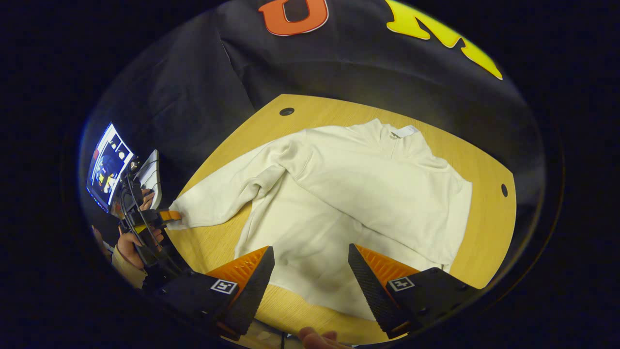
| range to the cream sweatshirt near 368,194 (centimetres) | 28.8 |
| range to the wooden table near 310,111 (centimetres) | 51.8 |
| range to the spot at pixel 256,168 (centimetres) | 37.1 |
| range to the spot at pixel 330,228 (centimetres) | 26.3 |
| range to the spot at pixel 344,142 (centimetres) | 38.2 |
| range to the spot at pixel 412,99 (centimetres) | 36.3 |
